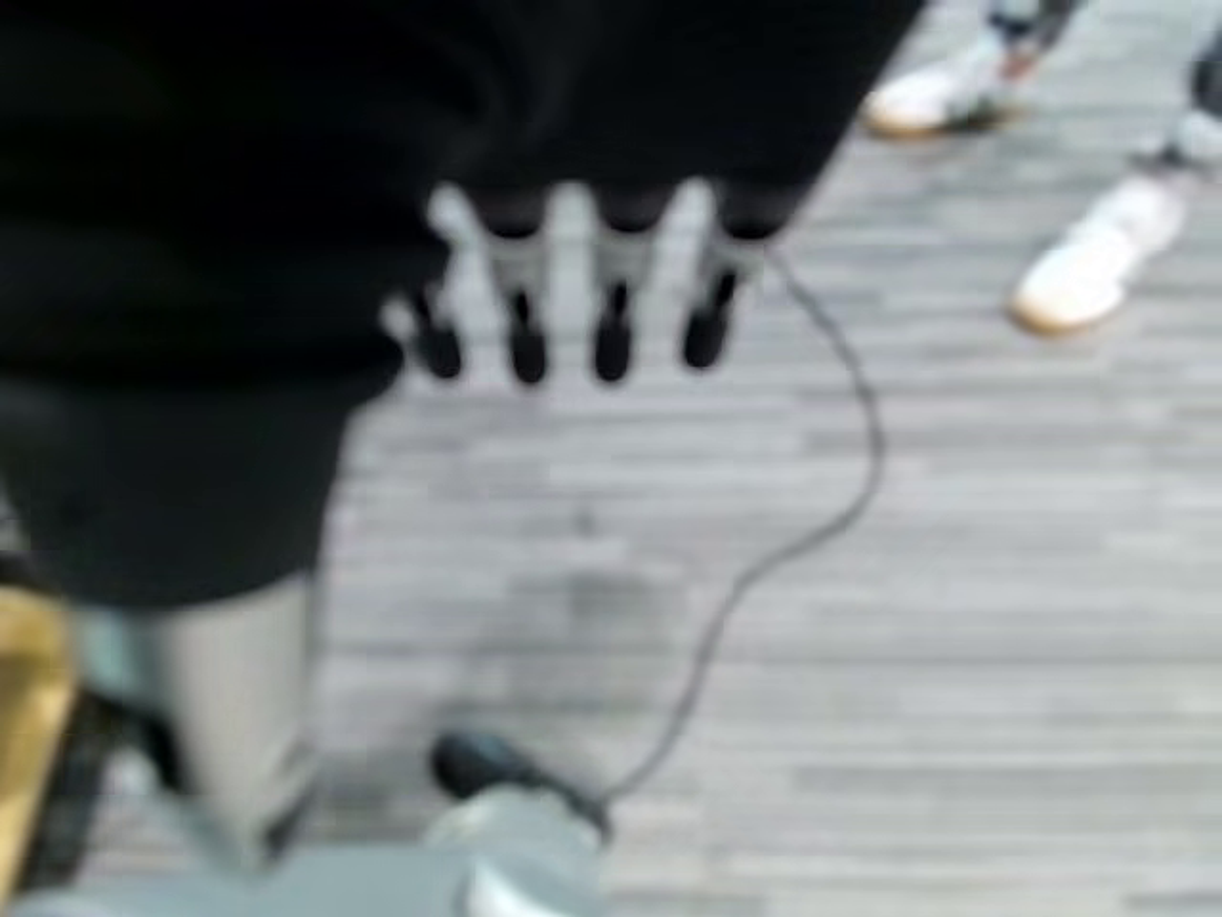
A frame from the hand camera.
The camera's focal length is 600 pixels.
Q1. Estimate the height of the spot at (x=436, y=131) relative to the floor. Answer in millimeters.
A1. 645 mm

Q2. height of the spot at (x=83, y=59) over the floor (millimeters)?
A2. 660 mm

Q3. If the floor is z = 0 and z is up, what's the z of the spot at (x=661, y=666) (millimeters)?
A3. 0 mm

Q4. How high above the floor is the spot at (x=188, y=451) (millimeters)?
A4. 625 mm

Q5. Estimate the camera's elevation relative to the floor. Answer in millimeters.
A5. 689 mm

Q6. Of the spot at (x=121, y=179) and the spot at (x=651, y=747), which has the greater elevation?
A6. the spot at (x=121, y=179)

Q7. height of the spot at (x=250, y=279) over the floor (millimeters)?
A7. 640 mm

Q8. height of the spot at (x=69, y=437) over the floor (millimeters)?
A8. 631 mm

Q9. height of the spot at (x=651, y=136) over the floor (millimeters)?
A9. 626 mm

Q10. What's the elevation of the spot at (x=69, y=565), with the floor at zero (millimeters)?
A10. 614 mm

